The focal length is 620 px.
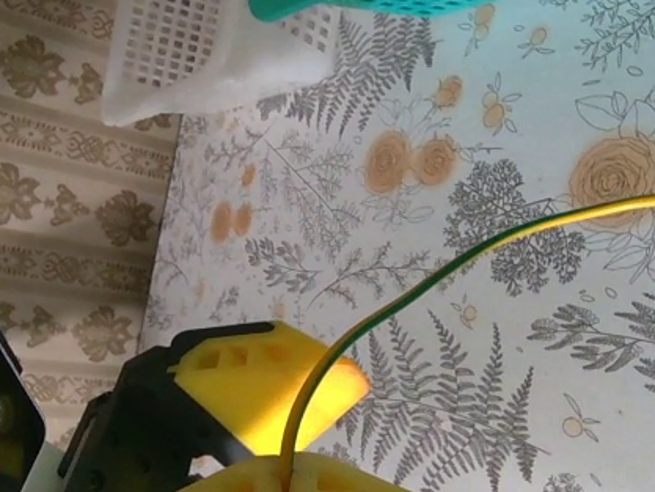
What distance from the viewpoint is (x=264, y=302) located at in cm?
47.1

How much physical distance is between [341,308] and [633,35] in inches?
8.55

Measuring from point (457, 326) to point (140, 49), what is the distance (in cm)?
41.4

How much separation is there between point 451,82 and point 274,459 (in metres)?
0.303

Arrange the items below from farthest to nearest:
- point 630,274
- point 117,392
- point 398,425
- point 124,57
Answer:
point 124,57
point 398,425
point 630,274
point 117,392

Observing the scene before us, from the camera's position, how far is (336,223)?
1.365 ft

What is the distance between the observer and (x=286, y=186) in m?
0.474

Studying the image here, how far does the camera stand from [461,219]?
1.085 ft

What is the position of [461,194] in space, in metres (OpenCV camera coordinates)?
(0.070, -0.028, 0.334)

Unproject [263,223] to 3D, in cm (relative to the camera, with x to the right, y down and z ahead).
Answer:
(-5.2, -1.8, 49.4)

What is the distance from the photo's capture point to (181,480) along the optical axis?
212 millimetres

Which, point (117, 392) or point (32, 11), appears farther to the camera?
point (32, 11)

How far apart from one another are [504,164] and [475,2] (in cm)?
9.1

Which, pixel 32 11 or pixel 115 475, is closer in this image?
pixel 115 475

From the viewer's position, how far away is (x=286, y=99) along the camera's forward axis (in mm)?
496

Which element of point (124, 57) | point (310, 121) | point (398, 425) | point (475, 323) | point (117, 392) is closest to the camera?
point (117, 392)

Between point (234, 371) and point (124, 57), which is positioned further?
point (124, 57)

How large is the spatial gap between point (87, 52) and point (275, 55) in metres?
0.383

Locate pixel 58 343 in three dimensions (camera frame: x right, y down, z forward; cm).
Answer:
(-31.1, 11.3, 68.6)

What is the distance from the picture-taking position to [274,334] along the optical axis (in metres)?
0.210

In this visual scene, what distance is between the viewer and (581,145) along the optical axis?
0.926ft

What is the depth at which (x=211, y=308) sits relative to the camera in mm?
541

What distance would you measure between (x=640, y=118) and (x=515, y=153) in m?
0.059
